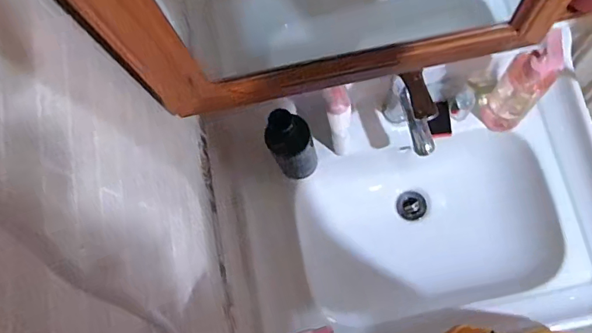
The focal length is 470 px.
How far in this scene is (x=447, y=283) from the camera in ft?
2.892

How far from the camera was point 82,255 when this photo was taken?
324mm

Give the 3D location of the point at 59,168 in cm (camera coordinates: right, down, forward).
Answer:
(-15.5, 0.2, 32.6)

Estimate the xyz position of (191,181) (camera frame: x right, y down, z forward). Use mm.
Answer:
(-126, 19, 589)

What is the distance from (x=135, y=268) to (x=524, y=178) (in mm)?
676

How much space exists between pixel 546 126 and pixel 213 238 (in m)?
0.585

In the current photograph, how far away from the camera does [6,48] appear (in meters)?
0.301

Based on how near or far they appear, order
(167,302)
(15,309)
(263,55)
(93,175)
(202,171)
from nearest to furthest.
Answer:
(15,309)
(93,175)
(167,302)
(202,171)
(263,55)

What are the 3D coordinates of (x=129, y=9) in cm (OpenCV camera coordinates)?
(-12.1, -11.4, 36.3)

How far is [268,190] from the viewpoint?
0.802 metres

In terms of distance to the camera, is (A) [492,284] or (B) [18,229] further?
(A) [492,284]

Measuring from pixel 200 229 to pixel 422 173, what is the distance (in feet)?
1.603

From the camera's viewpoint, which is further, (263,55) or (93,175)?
(263,55)

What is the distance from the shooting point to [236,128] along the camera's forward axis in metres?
0.781

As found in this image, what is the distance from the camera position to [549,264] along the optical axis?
2.501 ft

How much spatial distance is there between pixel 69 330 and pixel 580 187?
756mm

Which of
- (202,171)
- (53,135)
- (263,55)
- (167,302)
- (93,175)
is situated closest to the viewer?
(53,135)

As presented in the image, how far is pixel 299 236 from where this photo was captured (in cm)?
81.1

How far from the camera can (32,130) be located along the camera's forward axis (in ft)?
1.008

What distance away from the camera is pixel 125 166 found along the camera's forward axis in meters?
0.421

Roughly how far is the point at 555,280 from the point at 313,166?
46.0 cm

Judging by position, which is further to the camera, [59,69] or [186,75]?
[186,75]

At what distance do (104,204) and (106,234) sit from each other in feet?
0.081
